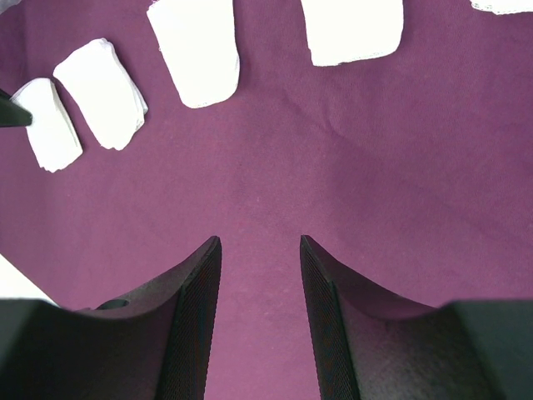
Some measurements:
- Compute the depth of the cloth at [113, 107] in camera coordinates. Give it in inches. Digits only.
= 9.3
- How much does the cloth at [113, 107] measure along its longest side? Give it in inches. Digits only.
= 2.8
